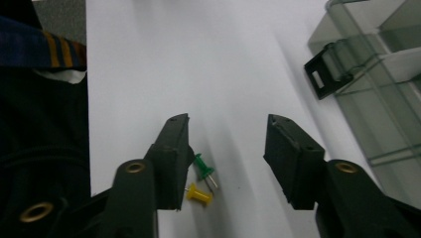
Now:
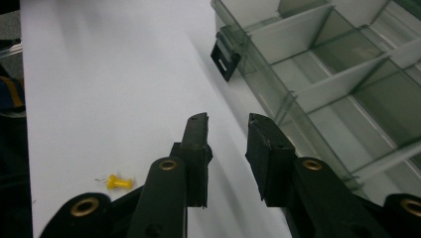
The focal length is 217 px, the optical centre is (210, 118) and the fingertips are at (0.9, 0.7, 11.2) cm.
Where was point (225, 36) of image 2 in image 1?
[341, 50]
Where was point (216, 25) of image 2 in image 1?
[320, 31]
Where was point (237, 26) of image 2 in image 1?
[364, 40]
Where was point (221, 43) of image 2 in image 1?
[331, 57]
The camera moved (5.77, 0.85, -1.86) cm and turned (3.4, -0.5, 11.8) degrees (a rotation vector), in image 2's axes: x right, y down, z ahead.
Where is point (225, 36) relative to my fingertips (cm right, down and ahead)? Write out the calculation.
Same point in image 1: (341, 50)
Lens distortion: small
Corrected for the turn = (341, 50) rotated by (-3.4, 0.5, -11.8) degrees = (326, 39)
Shift in x = 326 − 225 = 101 px
Pixels from centre = 326 − 210 = 116 px
Depth = (focal length × move right − pixels from centre × move ahead) / shift = (217 × 5.77 − 116 × (-1.86)) / 101 = (1252.09 − (-215.76)) / 101 = 1467.85 / 101 = 14.5 cm
Right of the camera = (x − centre x) × depth / focal length = (225 − 210) × 14.5 / 217 = 1.0 cm
Down from the camera = (y − centre y) × depth / focal length = (36 − 118) × 14.5 / 217 = -5.5 cm
Offset = (right, down, depth) − fingertips = (1.0, -5.5, 14.5) − (0.9, 0.7, 11.2) = (0.1, -6.2, 3.3) cm
Between the fingers? no
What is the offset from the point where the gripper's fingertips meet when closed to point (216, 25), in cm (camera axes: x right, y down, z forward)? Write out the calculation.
Same point in image 1: (320, 31)
Lens distortion: small
Corrected for the turn = (320, 31) rotated by (-3.4, 0.5, -11.8) degrees = (301, 25)
Shift in x = 301 − 216 = 85 px
Pixels from centre = 301 − 210 = 91 px
Depth = (focal length × move right − pixels from centre × move ahead) / shift = (217 × 5.77 − 91 × (-1.86)) / 85 = (1252.09 − (-169.26)) / 85 = 1421.35 / 85 = 16.7 cm
Right of the camera = (x − centre x) × depth / focal length = (216 − 210) × 16.7 / 217 = 0.5 cm
Down from the camera = (y − centre y) × depth / focal length = (25 − 118) × 16.7 / 217 = -7.2 cm
Offset = (right, down, depth) − fingertips = (0.5, -7.2, 16.7) − (0.9, 0.7, 11.2) = (-0.4, -7.9, 5.5) cm
Between the fingers? no
